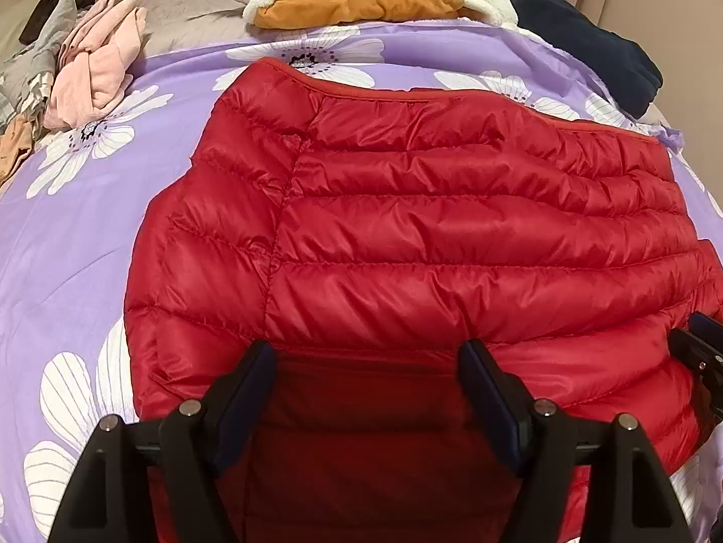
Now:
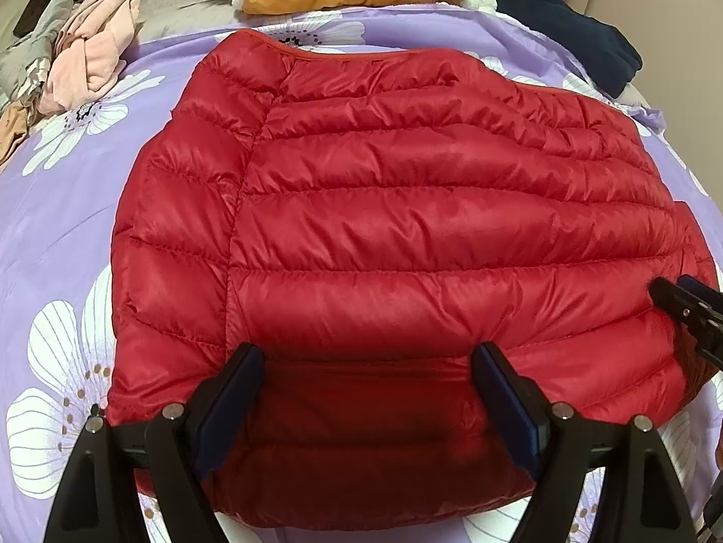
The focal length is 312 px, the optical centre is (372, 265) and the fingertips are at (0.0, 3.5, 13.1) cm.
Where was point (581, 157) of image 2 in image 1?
[620, 213]
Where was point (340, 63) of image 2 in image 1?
[374, 104]
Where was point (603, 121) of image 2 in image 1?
[640, 165]
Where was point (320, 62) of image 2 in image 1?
[351, 100]
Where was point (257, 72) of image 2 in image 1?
[283, 111]
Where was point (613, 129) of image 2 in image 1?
[649, 173]
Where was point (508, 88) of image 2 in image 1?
[551, 137]
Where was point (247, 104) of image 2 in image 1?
[274, 151]
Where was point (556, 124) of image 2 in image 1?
[595, 174]
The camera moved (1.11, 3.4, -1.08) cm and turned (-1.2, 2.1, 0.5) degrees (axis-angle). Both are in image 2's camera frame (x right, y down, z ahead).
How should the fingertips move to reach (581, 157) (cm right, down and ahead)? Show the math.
Same point in image 1: (620, 213)
Lens distortion: too large to triangulate
Depth ≈ 13.6 cm
Right of the camera ≈ 11.6 cm
Down from the camera ≈ -6.0 cm
Offset = (right, down, depth) - fingertips = (11.6, -6.0, 13.6) - (0.0, 3.5, 13.1) = (11.6, -9.5, 0.5) cm
Would the fingertips close on that exact spot? no
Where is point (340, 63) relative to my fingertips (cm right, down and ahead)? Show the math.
Same point in image 1: (374, 104)
Lens distortion: too large to triangulate
Depth ≈ 15.0 cm
Right of the camera ≈ -1.8 cm
Down from the camera ≈ -11.5 cm
Offset = (right, down, depth) - fingertips = (-1.8, -11.5, 15.0) - (0.0, 3.5, 13.1) = (-1.8, -15.0, 1.9) cm
Would the fingertips close on that exact spot? no
